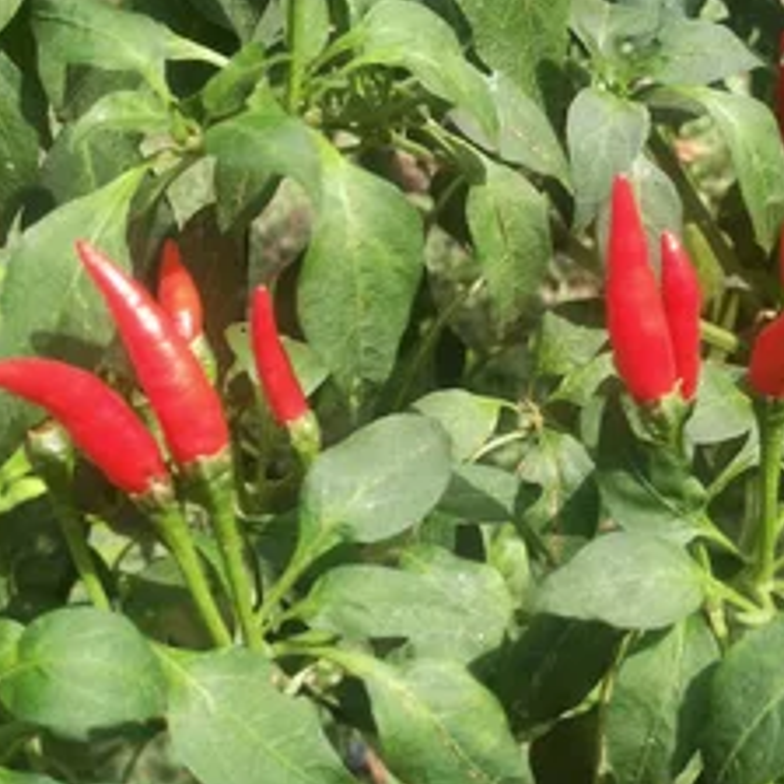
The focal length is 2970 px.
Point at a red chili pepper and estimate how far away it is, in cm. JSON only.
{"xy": [635, 306], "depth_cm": 53.3}
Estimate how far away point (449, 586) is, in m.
0.533
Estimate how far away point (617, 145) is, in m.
0.596
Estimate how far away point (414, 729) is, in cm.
51.5
